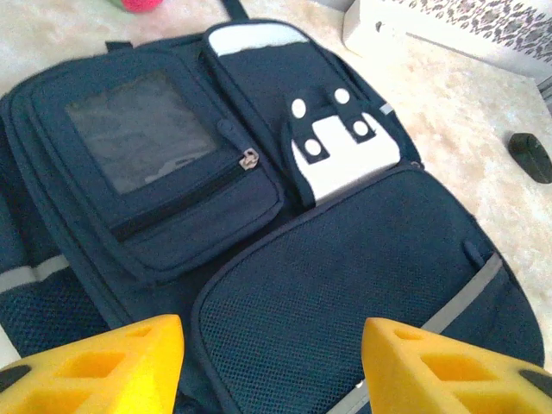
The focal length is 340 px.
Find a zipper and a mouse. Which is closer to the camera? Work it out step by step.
Zipper: pixel (152, 217), depth: about 20.5 cm
Mouse: pixel (526, 148), depth: about 54.0 cm
Depths: 20.5 < 54.0
Closer to the camera: zipper
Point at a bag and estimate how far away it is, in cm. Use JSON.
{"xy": [225, 181], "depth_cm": 22.9}
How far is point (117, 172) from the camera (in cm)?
21.5
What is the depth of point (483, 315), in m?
0.241
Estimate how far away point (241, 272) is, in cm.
20.3
